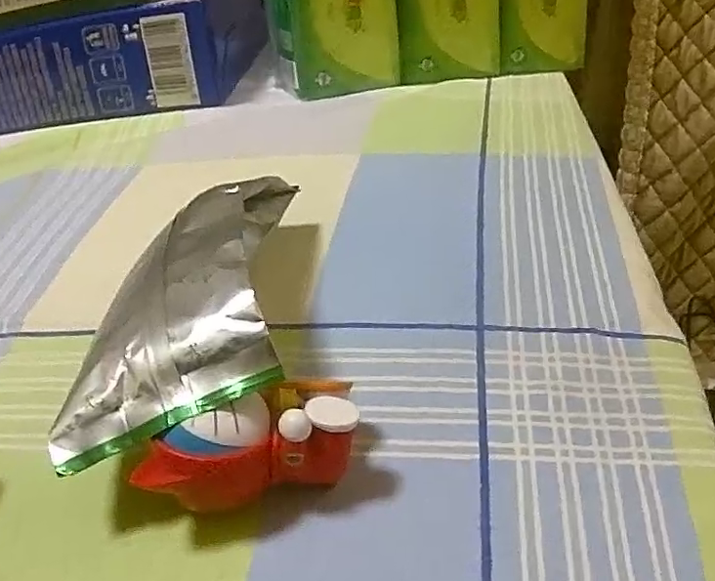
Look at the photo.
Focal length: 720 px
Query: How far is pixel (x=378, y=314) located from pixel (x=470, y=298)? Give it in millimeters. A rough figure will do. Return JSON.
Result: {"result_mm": 44}
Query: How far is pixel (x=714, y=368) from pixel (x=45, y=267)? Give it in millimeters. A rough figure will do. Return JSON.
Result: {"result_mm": 643}
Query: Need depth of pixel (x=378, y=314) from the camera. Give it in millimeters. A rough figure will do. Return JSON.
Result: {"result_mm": 325}
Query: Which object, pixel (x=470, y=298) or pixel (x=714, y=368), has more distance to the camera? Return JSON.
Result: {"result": "pixel (x=714, y=368)"}
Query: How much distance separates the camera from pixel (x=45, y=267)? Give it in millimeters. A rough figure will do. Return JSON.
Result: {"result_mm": 385}
